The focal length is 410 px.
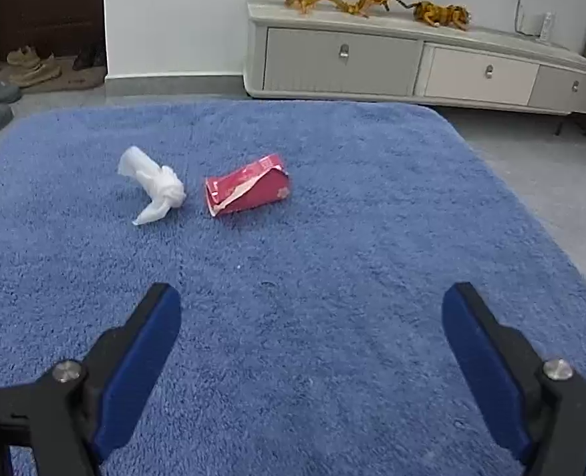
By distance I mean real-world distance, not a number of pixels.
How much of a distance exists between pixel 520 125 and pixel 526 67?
0.359m

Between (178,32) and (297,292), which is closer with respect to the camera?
(297,292)

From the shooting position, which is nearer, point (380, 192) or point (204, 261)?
point (204, 261)

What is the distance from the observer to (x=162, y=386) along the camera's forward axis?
22.9 cm

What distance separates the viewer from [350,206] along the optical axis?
37.1 cm

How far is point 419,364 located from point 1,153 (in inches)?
18.94

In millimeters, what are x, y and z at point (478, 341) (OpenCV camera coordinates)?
(45, 27, 93)

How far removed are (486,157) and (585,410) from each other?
62.45 inches

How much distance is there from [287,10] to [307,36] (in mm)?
153

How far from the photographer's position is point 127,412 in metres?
0.080

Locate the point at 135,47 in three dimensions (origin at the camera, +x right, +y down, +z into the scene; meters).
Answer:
(-0.665, -0.763, 1.476)

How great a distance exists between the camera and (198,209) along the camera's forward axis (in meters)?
0.352

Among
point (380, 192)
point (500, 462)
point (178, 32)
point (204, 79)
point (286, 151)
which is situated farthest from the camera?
point (204, 79)

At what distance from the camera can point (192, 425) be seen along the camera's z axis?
0.213 m

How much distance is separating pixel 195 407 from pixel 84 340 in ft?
0.290

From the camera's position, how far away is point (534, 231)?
0.356m

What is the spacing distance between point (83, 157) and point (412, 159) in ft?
1.194

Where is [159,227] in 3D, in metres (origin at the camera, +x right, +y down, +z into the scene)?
(-0.111, -0.007, 0.330)

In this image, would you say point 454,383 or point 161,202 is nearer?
point 454,383

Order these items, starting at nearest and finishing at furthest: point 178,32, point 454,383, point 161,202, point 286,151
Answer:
point 454,383, point 161,202, point 286,151, point 178,32

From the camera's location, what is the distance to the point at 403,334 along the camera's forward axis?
270mm

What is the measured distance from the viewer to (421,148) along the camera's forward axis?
45.9 centimetres

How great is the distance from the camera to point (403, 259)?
0.324 m
